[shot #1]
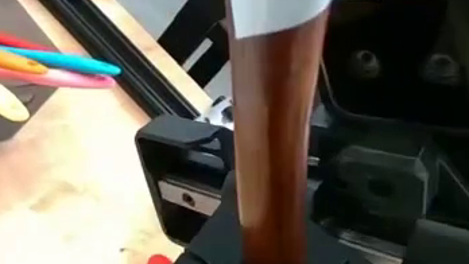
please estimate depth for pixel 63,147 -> Roughly 40.5 centimetres
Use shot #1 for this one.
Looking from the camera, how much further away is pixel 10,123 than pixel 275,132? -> Roughly 27.8 centimetres
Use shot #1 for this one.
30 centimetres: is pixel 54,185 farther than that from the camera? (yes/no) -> Yes
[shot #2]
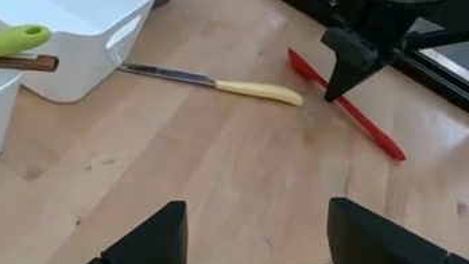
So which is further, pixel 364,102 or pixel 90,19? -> Pixel 364,102
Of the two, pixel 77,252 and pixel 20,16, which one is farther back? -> Pixel 20,16
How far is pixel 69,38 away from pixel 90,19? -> Roughly 15.0 centimetres
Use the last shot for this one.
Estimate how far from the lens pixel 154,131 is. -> Roughly 39.1 centimetres
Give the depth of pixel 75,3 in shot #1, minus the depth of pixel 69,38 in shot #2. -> 27.2 centimetres
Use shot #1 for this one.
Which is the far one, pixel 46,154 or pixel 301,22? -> Pixel 46,154
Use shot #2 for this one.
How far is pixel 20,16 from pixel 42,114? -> Roughly 13.2 centimetres
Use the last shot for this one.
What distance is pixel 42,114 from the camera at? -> Roughly 35.0 centimetres
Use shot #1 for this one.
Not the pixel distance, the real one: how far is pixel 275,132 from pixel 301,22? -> Roughly 1.5 centimetres
